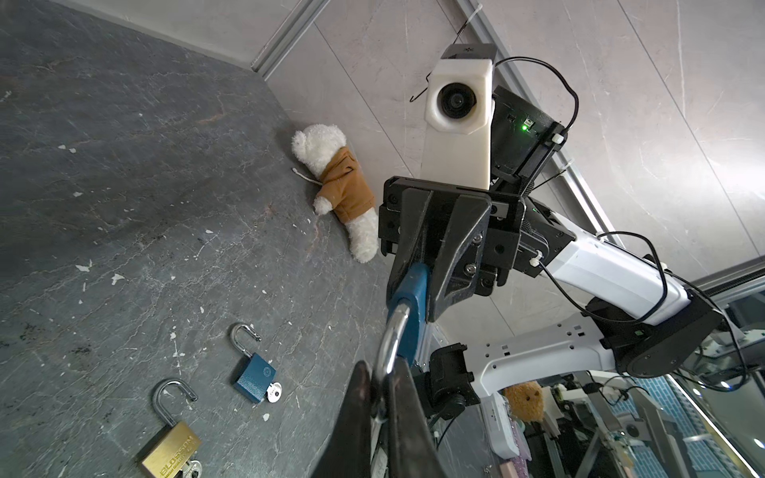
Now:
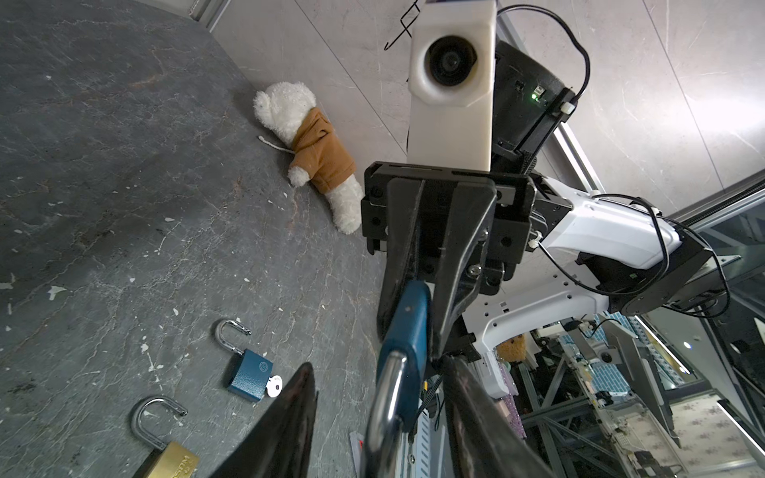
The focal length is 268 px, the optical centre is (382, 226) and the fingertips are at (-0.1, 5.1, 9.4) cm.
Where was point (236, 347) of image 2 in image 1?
[246, 349]
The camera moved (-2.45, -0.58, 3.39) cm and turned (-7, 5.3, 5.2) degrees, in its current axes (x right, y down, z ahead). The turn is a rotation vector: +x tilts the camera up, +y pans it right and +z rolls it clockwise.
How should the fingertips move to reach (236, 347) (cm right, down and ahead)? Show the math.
Match in image 1: (246, 349)
Lens distortion: small
Without the rotation = (246, 349) rotated by (7, -5.3, -5.2) degrees = (232, 329)
Disparity in y = 329 - 347 = -18 px
Pixels from centre = 329 - 226 = 103 px
Depth = (focal length × move down - pixels from centre × move ahead) / disparity = (268 × (-0.58) - 103 × 3.39) / (-18) = (-155.44 - 349.17) / (-18) = -504.61 / (-18) = 28.0 cm
Right of the camera ≈ -15.3 cm
Down from the camera ≈ 11.8 cm
Offset = (right, down, depth) - fingertips = (-15.3, 11.8, 28.0) - (-0.1, 5.1, 9.4) = (-15.2, 6.7, 18.6) cm
Between the fingers? no
